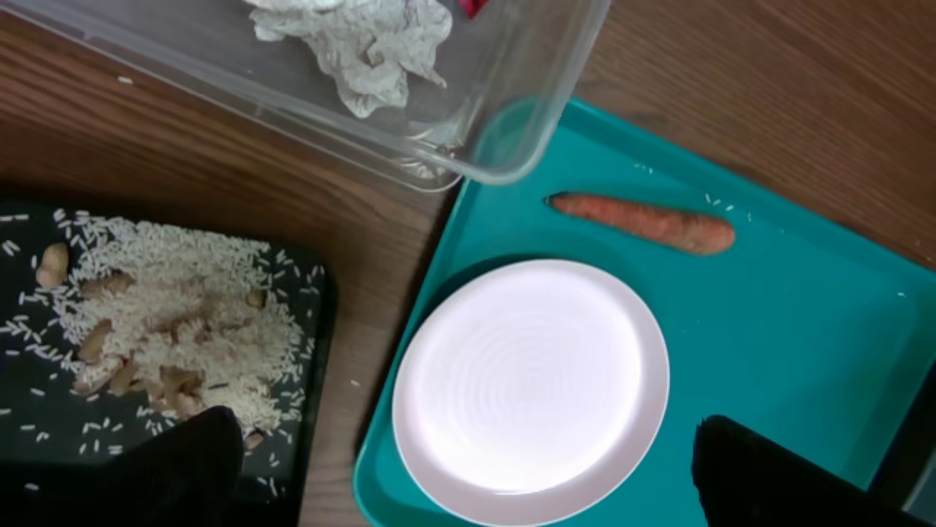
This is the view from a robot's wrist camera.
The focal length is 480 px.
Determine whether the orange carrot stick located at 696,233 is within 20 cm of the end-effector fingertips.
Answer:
no
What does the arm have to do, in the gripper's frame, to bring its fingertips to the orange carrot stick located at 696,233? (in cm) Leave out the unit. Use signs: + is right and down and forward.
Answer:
(14.3, 4.1, 20.6)
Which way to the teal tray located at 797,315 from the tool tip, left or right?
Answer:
right
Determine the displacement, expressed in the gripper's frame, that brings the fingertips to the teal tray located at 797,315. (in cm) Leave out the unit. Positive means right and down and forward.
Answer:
(25.1, 12.0, 23.6)
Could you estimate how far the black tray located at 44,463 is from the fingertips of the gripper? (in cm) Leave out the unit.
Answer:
31.1
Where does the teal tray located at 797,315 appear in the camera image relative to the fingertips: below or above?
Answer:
above
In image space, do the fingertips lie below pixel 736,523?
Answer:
no
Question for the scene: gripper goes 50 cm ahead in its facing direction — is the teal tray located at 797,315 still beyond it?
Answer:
no
